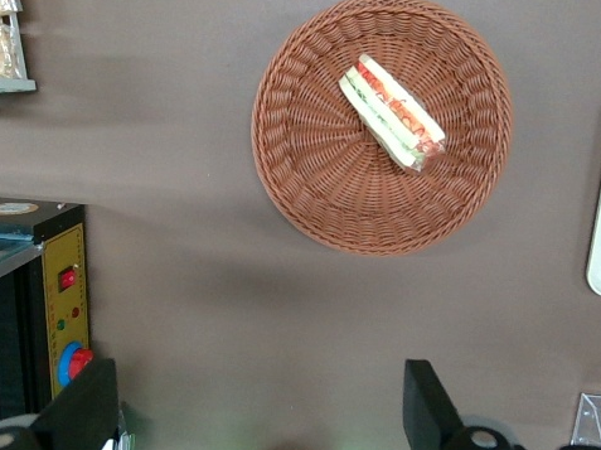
Q1. What side-to-side motion aligns the claw with the sandwich in centimetres? Round it.
A1. 11 right

Q2. In the camera on the hand, the sandwich is how much up or down from the gripper center line in centimetres? Round it.
A2. 10 up

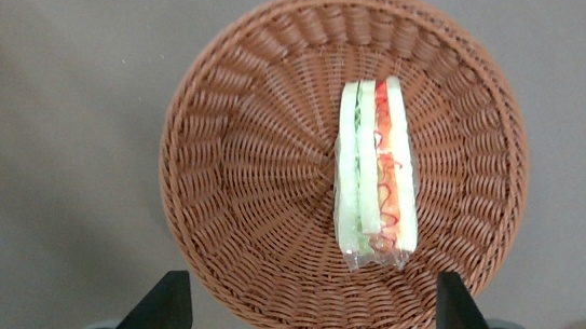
Q3. What side-to-side motion aligns the claw with the sandwich seen at <375, 172> in centimetres? Round it.
A3. 3 right

